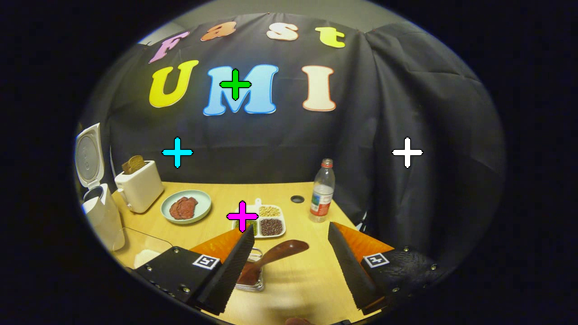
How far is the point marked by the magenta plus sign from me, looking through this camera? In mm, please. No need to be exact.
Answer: 430
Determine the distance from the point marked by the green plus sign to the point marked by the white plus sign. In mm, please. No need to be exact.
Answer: 895
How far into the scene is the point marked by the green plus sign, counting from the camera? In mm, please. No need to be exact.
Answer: 586
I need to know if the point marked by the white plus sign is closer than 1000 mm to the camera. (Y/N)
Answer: Y
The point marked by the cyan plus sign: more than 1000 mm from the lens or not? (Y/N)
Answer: N
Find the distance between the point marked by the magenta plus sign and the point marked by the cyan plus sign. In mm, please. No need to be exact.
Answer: 573
